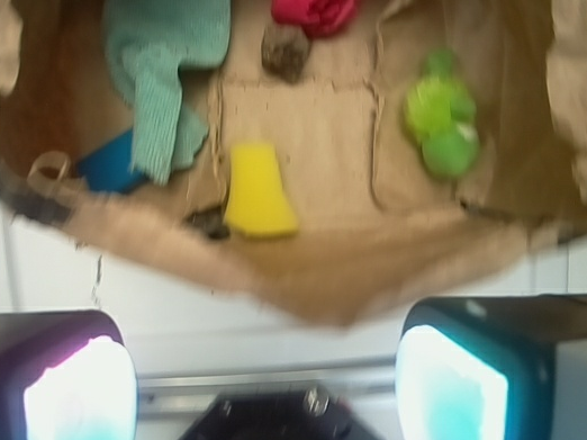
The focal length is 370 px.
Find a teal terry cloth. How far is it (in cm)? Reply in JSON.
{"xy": [164, 42], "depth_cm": 23.5}
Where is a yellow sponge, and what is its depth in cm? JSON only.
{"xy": [258, 192], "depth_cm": 23.4}
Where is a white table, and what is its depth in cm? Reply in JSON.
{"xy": [247, 315], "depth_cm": 24.2}
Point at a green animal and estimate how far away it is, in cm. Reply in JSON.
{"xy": [442, 128], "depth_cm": 22.7}
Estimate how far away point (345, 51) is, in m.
0.25
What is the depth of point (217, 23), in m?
0.23
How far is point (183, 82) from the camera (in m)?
0.25
